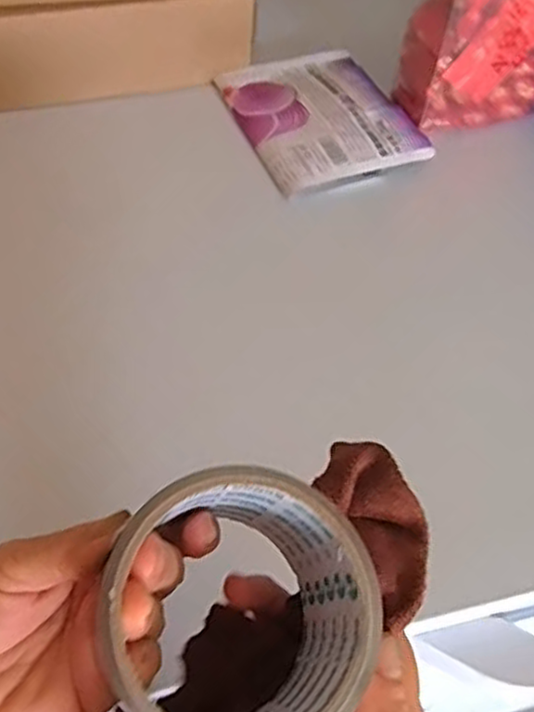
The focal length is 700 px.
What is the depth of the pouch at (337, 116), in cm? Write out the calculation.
Opposite edges: (214, 82), (434, 153)
True size ≈ 20.6 cm
Size in the image = √((434 - 214)² + (153 - 82)²) = 231 px
Distance = focal length × true size / size in the image = 700 × 20.6 / 231 = 62.4 cm
